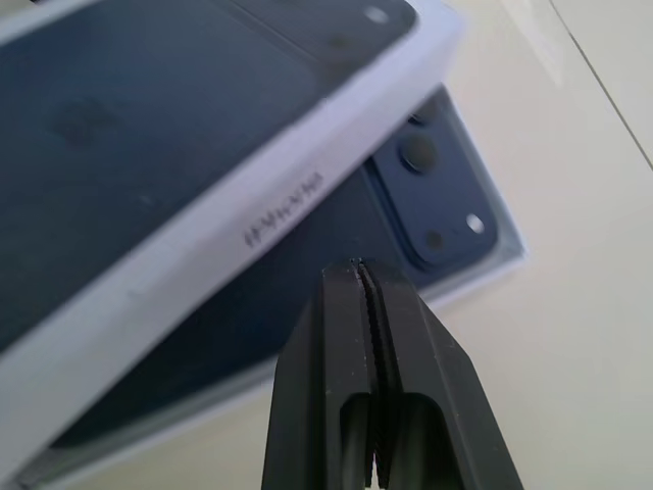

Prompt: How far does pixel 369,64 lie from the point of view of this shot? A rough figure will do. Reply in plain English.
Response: Depth: 10 cm.

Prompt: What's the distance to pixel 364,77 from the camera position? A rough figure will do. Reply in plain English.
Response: I'd say 10 cm.

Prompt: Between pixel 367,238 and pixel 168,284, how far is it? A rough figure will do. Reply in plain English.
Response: Roughly 6 cm.

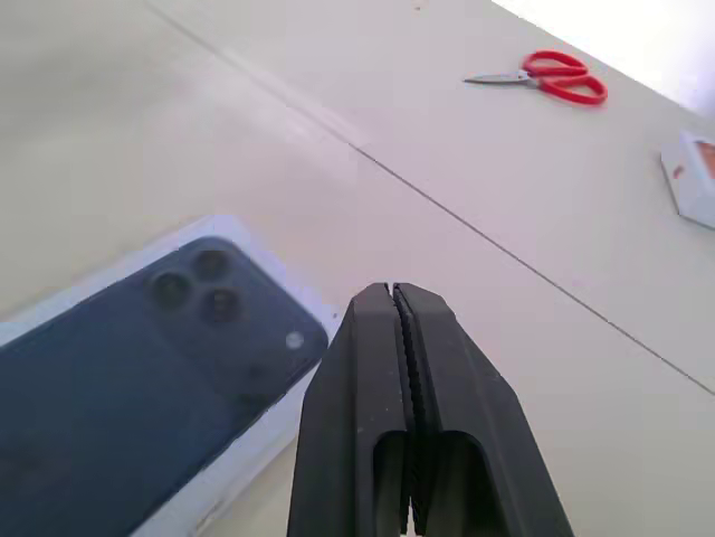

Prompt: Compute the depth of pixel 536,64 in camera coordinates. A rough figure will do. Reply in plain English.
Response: Depth: 42 cm.

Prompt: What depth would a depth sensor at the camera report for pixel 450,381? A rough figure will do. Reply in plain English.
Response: I'd say 6 cm.

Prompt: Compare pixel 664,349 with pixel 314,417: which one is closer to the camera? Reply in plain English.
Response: It looks like pixel 314,417 is nearer.

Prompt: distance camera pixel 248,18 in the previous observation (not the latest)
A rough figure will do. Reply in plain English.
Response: About 11 cm.

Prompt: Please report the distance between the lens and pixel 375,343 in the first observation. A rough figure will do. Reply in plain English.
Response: The depth is 7 cm.

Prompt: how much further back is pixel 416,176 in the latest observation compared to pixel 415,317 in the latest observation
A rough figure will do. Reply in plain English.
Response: Pixel 416,176 in the latest observation sits 22 cm further back.

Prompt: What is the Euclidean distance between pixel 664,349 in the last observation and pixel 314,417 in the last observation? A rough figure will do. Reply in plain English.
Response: Roughly 26 cm.

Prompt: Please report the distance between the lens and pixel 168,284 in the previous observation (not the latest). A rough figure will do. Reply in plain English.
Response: 8 cm.

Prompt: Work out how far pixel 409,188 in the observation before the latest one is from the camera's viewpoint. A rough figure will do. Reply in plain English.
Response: About 14 cm from the camera.

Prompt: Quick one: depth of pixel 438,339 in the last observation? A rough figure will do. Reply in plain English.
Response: 7 cm.

